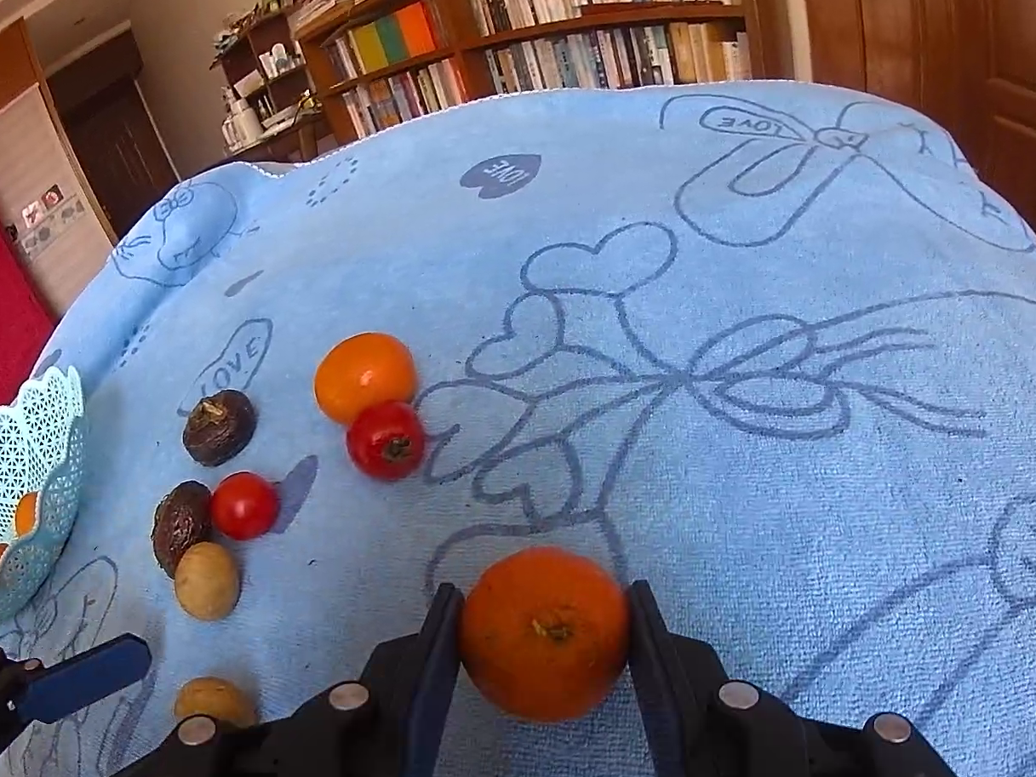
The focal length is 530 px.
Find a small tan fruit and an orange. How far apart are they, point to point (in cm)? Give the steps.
Small tan fruit: pixel (205, 575), depth ≈ 15.1 cm
Orange: pixel (546, 617), depth ≈ 10.1 cm
Offset in the image plane ≈ 11.8 cm
Depth offset = 15.1 - 10.1 = 5.0 cm
Total distance = sqrt(offset in the image plane^2 + depth offset^2) = sqrt(11.8^2 + 5.0^2) = 12.8 cm
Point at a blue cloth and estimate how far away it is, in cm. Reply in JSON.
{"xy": [740, 345], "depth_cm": 18.6}
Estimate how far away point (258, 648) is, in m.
0.151
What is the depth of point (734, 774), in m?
0.063
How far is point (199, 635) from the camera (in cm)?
15.8
